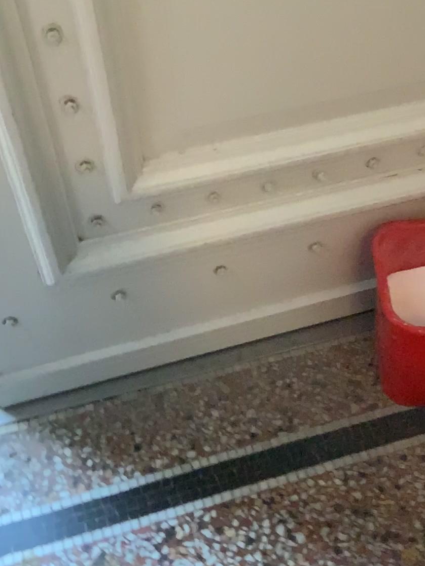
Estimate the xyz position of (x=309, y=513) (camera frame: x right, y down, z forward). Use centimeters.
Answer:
(16, 37, 132)

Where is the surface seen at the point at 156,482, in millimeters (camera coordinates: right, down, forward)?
(-91, 331, 1364)

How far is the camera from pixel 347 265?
1.47 m

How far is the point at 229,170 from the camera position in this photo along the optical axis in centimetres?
120

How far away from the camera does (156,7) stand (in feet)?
3.27

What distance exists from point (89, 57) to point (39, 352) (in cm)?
61

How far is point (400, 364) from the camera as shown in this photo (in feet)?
4.38

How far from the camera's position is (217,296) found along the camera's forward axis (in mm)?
1439

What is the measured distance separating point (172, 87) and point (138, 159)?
0.13 meters

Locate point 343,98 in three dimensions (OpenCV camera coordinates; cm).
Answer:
(20, -28, 119)

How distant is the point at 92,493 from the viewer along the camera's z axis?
4.45ft

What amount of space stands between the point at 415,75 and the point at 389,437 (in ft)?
2.02

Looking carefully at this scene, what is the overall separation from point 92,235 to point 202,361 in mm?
379

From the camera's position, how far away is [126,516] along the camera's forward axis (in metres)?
1.33

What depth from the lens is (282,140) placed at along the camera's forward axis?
120 centimetres

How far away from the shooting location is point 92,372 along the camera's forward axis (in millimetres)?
1479
